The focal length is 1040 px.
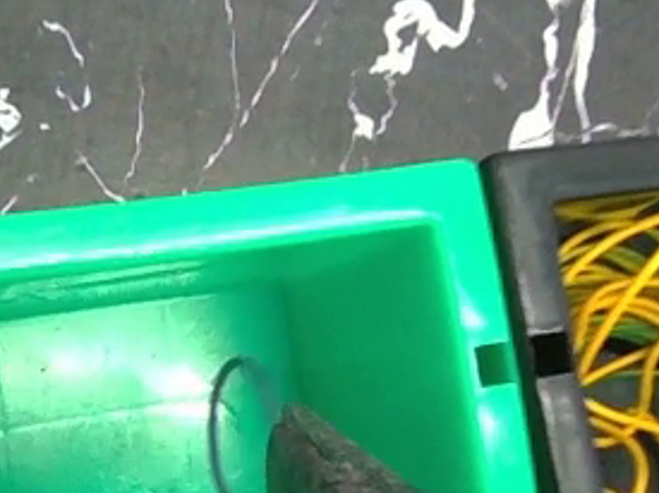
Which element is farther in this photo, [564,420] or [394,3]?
[394,3]

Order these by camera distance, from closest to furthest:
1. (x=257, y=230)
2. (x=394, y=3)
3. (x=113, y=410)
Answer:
(x=257, y=230) → (x=113, y=410) → (x=394, y=3)

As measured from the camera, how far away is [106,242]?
0.524 ft

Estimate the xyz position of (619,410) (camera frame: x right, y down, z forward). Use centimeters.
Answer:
(6.8, 4.0, 27.0)

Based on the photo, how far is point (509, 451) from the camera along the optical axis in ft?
0.583

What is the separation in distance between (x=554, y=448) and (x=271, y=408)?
8.1 cm

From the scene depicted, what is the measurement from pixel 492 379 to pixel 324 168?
95 mm

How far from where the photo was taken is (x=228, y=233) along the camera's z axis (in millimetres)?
167

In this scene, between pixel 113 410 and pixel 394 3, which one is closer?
pixel 113 410

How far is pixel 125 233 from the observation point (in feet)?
0.528

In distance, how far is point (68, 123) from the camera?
24.0 centimetres

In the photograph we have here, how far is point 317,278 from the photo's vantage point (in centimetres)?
22.8

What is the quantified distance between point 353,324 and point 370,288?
0.012 m

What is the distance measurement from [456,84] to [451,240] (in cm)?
10.6

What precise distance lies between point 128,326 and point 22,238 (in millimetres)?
81

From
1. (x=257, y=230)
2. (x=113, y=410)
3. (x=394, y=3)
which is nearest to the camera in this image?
(x=257, y=230)

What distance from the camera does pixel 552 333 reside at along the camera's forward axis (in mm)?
182

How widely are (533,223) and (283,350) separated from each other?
81 mm

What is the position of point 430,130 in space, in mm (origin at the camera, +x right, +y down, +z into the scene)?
(24, -29, 273)

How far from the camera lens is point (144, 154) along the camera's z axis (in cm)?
24.6

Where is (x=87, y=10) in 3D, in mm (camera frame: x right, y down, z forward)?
(-58, -57, 247)

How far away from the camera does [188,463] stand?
0.765 feet

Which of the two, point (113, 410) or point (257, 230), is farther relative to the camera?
point (113, 410)
